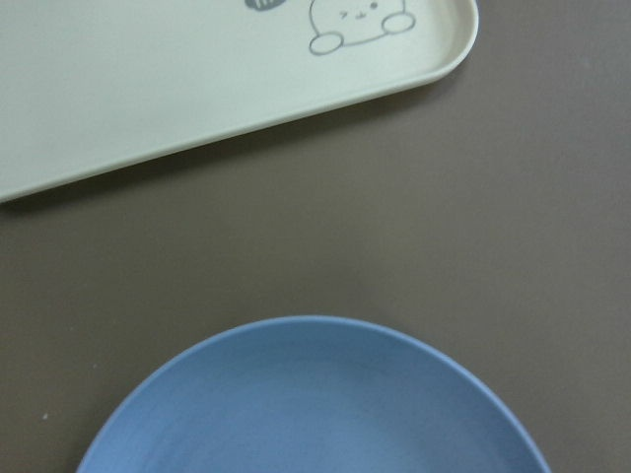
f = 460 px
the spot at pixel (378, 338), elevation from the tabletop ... 2 cm
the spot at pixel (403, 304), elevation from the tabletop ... 0 cm
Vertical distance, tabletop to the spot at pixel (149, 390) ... 3 cm
